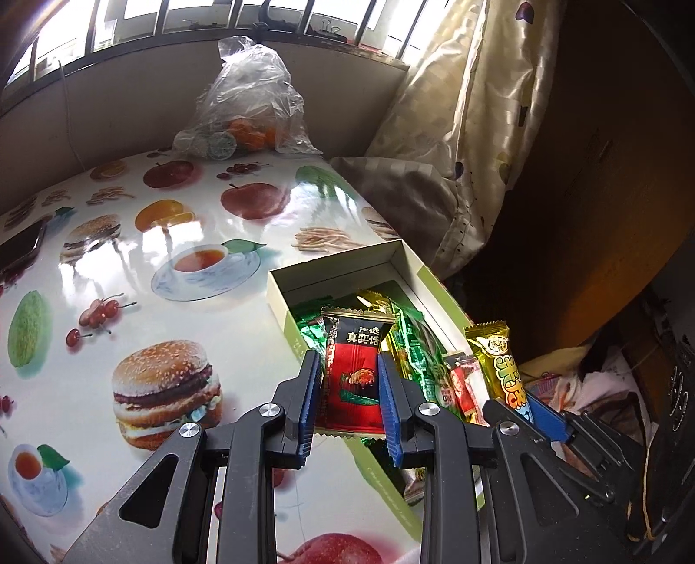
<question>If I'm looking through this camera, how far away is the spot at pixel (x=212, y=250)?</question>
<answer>Around 245 mm</answer>
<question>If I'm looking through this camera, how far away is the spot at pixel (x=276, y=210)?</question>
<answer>Around 309 mm</answer>
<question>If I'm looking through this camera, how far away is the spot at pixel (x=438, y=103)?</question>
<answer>Around 524 mm</answer>
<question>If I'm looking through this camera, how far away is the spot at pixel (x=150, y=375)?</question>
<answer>Around 157 mm</answer>
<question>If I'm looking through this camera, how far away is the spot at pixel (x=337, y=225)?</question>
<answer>Around 319 mm</answer>
